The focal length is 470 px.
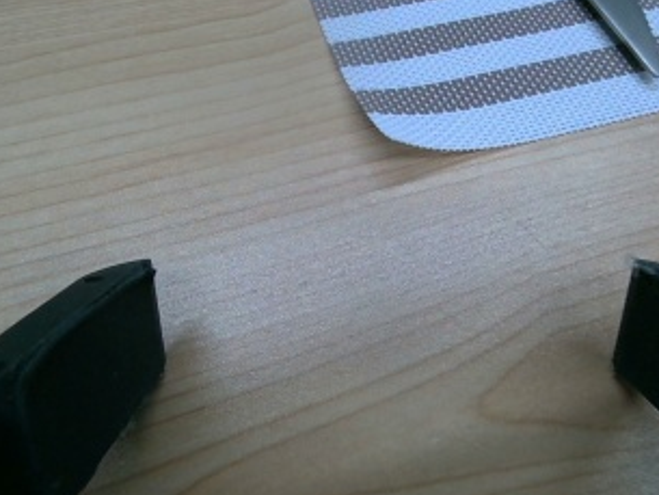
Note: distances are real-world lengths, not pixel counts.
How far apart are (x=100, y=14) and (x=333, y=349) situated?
0.128 metres

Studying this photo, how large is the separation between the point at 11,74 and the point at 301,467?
0.438ft

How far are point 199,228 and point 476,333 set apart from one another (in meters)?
0.068

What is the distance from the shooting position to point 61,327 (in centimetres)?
6.4

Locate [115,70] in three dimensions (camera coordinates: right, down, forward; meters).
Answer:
(-0.061, -0.051, 0.136)

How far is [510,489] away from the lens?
0.086 metres

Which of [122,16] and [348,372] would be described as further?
[122,16]

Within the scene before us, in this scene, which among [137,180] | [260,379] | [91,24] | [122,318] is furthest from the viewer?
[91,24]

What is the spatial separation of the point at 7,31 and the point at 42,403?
0.442 ft

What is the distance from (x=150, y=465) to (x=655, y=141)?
14.4cm

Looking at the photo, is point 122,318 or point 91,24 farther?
point 91,24

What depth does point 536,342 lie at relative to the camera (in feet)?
0.325

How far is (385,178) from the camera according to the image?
11.8cm

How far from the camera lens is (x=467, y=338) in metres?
0.100

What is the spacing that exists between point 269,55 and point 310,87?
0.058ft

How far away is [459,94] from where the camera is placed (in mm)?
129

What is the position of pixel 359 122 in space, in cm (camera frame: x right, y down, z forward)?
(0.8, -3.4, 12.6)

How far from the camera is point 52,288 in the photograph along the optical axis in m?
0.107

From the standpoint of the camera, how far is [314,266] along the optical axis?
0.108m

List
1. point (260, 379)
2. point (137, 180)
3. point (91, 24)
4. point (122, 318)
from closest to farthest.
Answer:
1. point (122, 318)
2. point (260, 379)
3. point (137, 180)
4. point (91, 24)

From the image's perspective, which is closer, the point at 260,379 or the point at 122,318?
the point at 122,318

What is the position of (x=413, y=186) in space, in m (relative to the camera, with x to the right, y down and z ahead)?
(0.021, -0.015, 0.117)

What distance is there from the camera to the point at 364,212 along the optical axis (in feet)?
0.374
